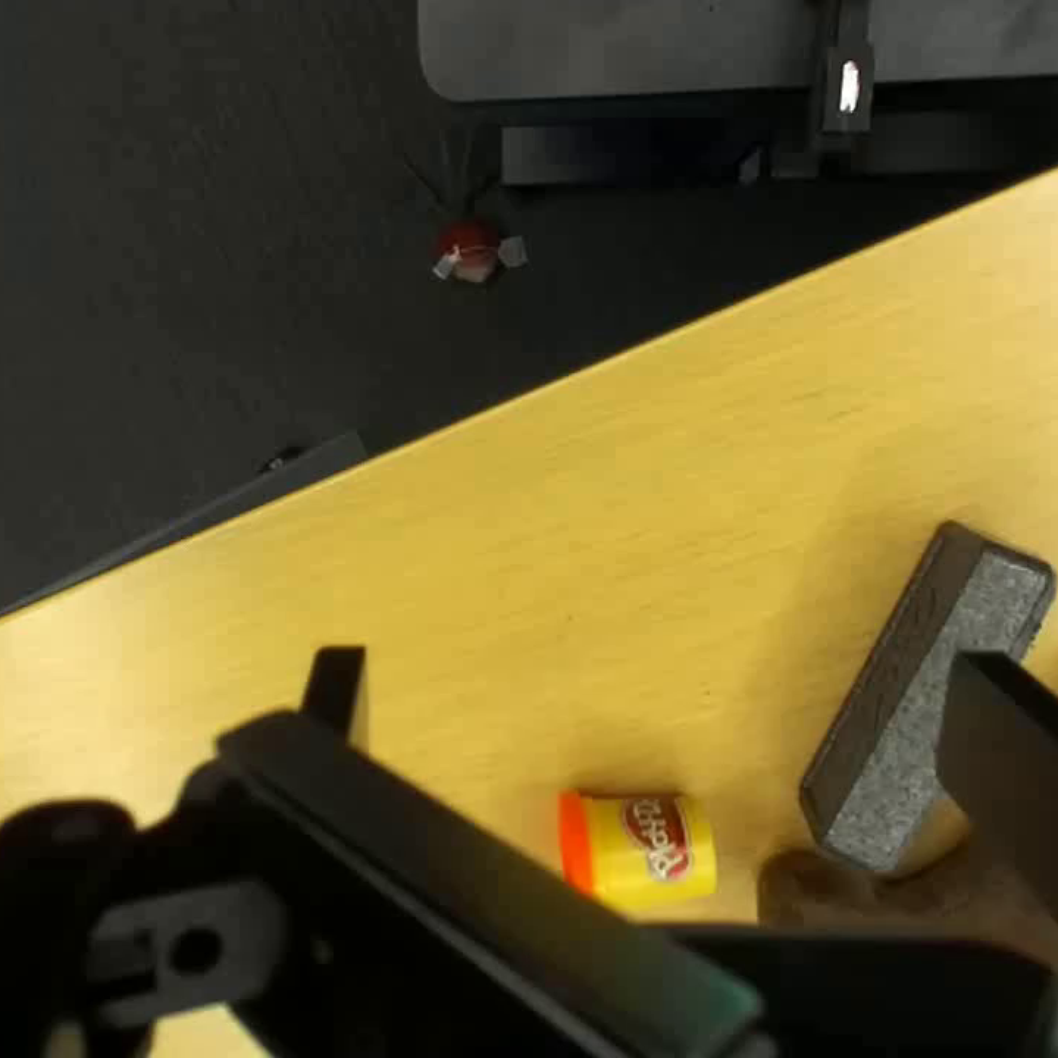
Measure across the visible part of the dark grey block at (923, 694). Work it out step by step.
Physical size ≈ 12.3 cm
Endpoints: (838, 853), (1004, 547)
Size in the image = sqrt((1004 - 838)^2 + (853 - 547)^2) = 348 px
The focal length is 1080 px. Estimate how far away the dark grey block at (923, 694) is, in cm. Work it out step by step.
Distance from the camera = focal length * physical size / size in the image = 1080 * 12.3 / 348 = 38.2 cm
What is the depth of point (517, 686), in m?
0.446
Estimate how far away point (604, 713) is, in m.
0.444
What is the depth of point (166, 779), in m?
0.477
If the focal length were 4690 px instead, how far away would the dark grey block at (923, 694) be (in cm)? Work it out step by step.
Distance from the camera = focal length * physical size / size in the image = 4690 * 12.3 / 348 = 165.8 cm
